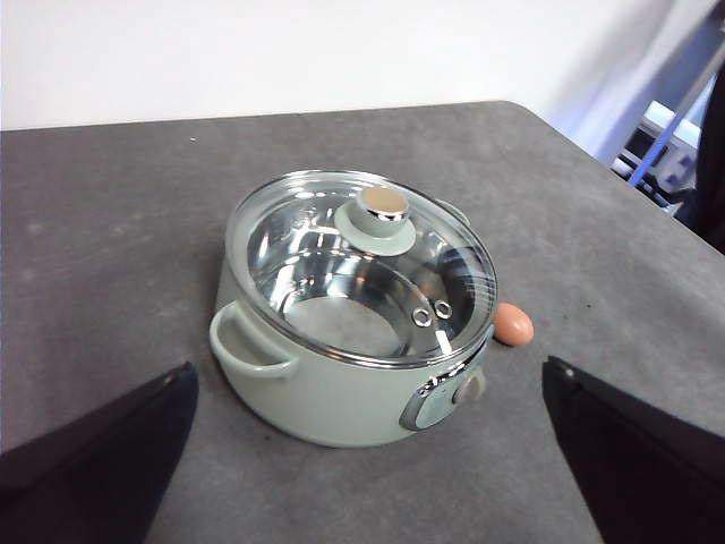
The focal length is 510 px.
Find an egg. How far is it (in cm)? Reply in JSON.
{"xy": [512, 323], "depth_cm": 58.6}
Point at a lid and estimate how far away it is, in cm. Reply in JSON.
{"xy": [370, 272], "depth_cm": 56.0}
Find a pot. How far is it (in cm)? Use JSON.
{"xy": [351, 329], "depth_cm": 54.1}
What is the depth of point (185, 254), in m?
0.579
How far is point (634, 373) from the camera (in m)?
0.619
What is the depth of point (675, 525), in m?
0.085
